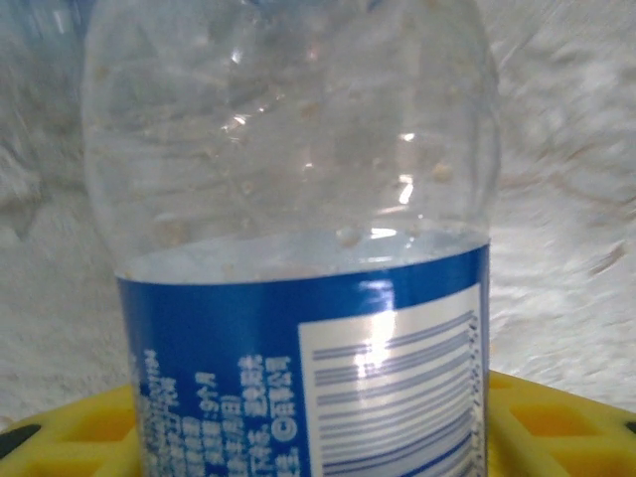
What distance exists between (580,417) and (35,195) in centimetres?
17.0

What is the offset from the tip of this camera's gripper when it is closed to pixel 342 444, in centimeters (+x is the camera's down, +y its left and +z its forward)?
(-0.9, -0.1, -4.5)

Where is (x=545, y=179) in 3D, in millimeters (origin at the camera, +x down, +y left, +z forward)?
(-28, -104, 181)

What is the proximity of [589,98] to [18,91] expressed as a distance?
248mm

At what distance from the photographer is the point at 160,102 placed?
0.148m

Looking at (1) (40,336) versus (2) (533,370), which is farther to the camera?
(2) (533,370)

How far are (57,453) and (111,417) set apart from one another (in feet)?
0.043

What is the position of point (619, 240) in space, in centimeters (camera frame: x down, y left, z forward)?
(0.1, -14.3, 18.6)

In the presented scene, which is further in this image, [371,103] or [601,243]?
[601,243]

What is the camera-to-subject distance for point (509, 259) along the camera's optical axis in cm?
17.3

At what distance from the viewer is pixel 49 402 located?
133 millimetres

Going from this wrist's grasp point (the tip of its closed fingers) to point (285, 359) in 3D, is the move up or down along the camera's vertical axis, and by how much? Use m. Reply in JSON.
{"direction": "up", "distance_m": 0.021}

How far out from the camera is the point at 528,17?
0.187 meters

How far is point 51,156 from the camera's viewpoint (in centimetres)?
14.0

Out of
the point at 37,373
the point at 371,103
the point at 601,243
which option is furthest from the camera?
the point at 601,243

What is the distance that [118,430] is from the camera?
0.071 meters

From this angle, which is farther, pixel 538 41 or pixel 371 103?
pixel 538 41

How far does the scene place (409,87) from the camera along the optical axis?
168 mm

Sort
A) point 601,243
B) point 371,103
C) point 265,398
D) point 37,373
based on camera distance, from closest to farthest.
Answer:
point 265,398 < point 37,373 < point 371,103 < point 601,243

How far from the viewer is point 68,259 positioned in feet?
0.452

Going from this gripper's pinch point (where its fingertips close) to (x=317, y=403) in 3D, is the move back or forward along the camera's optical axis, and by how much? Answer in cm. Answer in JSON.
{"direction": "back", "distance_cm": 4.6}

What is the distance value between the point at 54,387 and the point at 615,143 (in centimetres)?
26.3

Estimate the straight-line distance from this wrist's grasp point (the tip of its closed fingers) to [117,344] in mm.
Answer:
88

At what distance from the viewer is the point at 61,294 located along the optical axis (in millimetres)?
136

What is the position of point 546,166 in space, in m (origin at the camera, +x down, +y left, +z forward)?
(-0.034, -0.105, 0.181)

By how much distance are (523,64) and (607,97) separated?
4.9 cm

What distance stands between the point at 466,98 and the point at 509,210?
0.054 m
